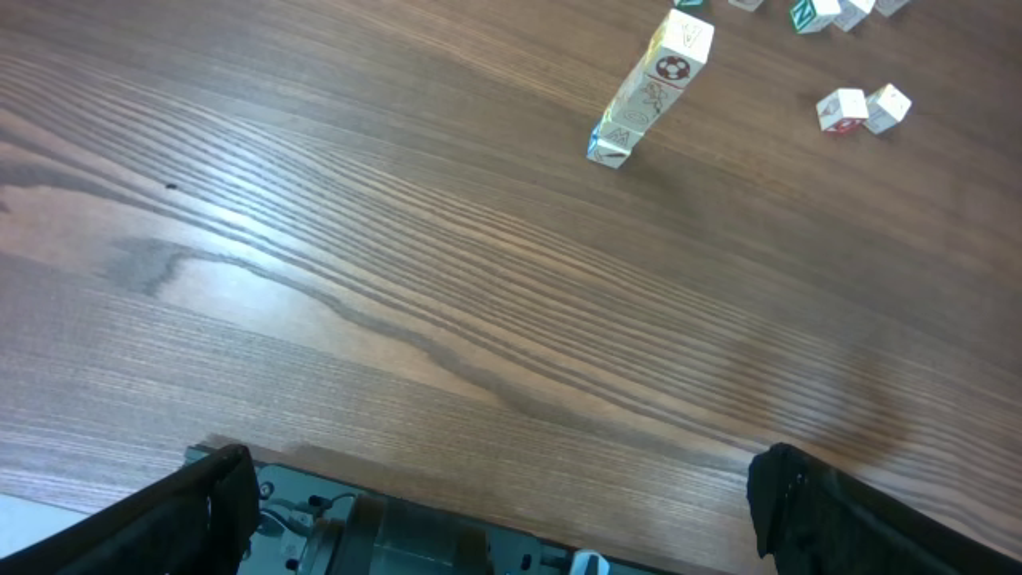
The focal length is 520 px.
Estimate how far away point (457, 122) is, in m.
0.440
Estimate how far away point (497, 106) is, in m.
0.451
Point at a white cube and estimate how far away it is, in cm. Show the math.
Location: (888, 104)
Endpoints: (870, 95), (898, 124)
Apparent size = sqrt((898 - 870)^2 + (124 - 95)^2) = 40 px
Real size ≈ 3.9 cm
Depth = focal length * real size / apparent size = 520 * 3.9 / 40 = 50.7 cm
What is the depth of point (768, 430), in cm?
44.2
